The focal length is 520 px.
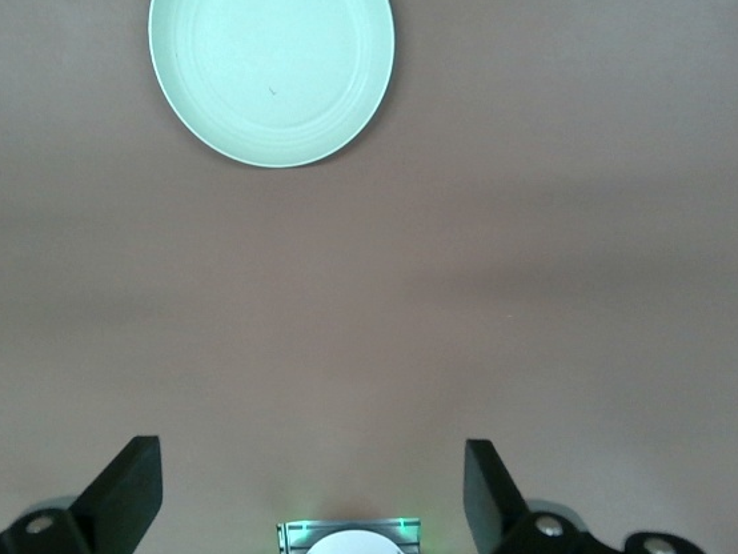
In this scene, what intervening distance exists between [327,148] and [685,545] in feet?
1.521

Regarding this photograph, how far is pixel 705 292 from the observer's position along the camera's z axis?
23.86 inches

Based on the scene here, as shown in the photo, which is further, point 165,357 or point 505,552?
point 165,357

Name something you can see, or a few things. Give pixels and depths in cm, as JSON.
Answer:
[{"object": "green plate", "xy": [272, 49], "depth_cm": 48.8}]

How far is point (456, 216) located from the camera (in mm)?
559

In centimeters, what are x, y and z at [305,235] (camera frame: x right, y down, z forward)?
(-6.9, -4.6, 55.9)

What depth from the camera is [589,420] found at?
66.3cm

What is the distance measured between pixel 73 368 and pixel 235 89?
1.261 feet

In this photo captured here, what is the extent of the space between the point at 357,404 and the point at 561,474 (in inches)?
11.52

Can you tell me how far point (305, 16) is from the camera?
1.571 feet

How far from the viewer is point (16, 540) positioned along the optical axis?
0.329 ft

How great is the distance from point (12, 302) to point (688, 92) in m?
0.765

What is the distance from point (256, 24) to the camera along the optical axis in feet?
1.572

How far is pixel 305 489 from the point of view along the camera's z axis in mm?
685

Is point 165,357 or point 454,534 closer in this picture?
point 165,357

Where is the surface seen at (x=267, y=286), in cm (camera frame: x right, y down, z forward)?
(-11.5, 1.1, 57.9)

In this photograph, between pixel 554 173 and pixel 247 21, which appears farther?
pixel 554 173

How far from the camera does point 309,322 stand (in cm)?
59.8
